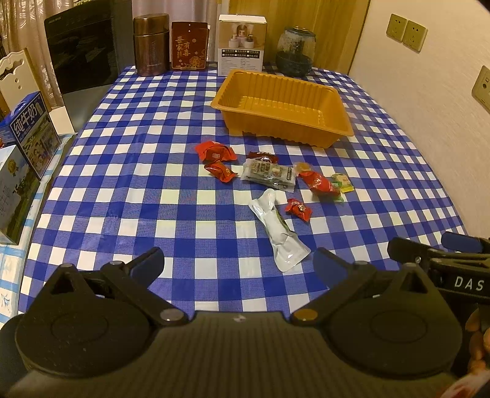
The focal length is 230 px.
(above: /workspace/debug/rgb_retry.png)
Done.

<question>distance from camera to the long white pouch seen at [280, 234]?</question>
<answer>290 mm.</answer>
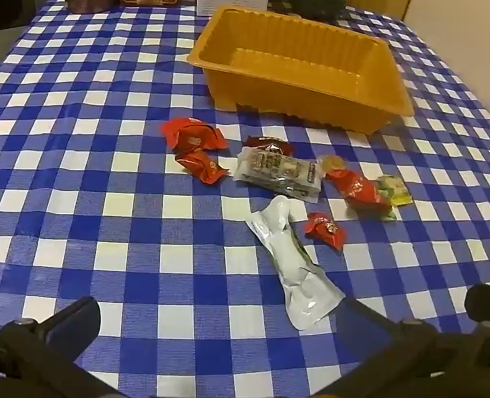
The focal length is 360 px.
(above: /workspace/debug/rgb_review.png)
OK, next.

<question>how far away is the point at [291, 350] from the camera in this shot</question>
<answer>262 mm.</answer>
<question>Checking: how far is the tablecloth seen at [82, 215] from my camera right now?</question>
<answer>309 mm.</answer>
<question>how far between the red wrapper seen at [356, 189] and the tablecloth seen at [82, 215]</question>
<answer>261 mm.</answer>
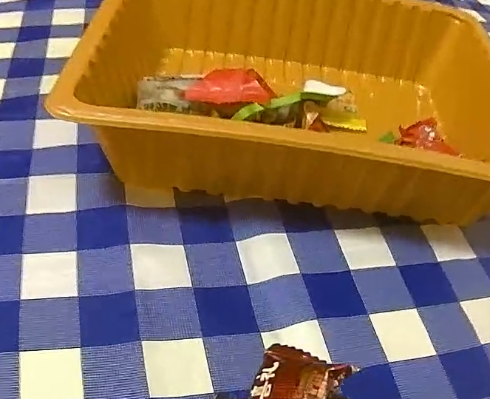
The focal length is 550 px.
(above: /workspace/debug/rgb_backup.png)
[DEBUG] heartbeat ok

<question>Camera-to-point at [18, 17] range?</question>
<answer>439 mm.</answer>
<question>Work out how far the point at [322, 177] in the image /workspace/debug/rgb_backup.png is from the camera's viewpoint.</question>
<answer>287 mm.</answer>
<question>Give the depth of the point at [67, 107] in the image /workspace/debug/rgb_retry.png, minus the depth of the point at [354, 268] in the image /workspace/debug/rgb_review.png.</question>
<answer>465 mm.</answer>
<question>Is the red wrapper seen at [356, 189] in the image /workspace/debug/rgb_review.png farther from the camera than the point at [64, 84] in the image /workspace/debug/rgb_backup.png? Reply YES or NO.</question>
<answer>YES.</answer>
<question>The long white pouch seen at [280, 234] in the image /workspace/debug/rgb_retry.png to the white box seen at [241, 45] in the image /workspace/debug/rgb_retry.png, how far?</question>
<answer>552 mm.</answer>
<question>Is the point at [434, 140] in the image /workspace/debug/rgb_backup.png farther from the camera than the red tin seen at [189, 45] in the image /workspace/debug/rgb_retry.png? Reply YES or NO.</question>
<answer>NO.</answer>
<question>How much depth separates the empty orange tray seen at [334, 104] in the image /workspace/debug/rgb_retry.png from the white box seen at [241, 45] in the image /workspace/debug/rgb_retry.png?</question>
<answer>78 mm.</answer>
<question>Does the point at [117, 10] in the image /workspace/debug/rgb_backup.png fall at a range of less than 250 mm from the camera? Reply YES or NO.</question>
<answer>NO.</answer>
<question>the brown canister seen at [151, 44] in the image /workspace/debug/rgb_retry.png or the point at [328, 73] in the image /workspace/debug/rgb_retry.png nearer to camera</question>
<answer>The brown canister seen at [151, 44] in the image /workspace/debug/rgb_retry.png.</answer>
